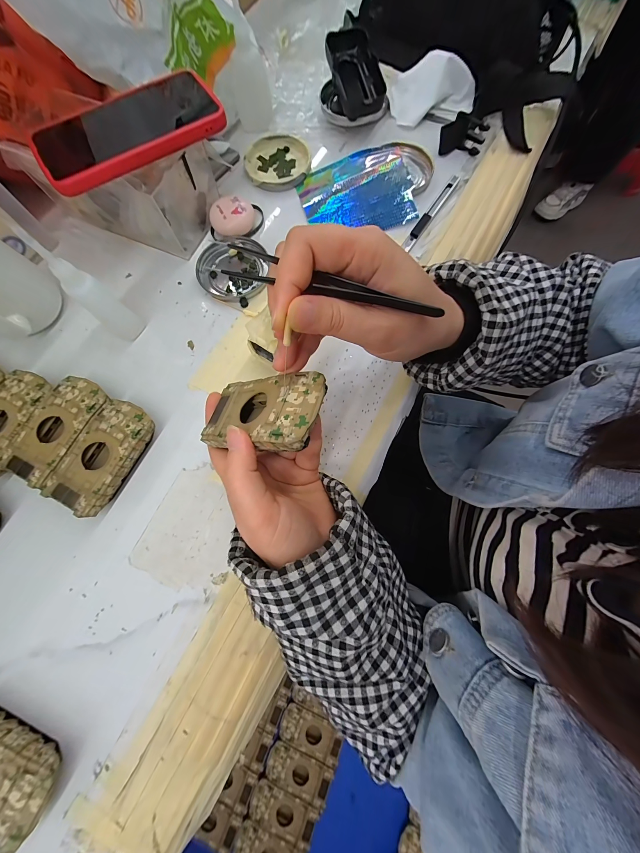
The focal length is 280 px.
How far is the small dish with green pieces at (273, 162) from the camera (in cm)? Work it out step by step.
Edge pixels: (243, 162), (311, 162)
True size ≈ 8.5 cm
Apparent size = 311 − 243 = 68 px
Depth = focal length × true size / apparent size = 280 × 8.5 / 68 = 35.0 cm
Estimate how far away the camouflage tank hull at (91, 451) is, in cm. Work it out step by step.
Edge pixels: (140, 407), (66, 506)
True size ≈ 11.1 cm
Apparent size = √((140 − 66)² + (506 − 407)²) = 124 px
Depth = focal length × true size / apparent size = 280 × 11.1 / 124 = 25.1 cm
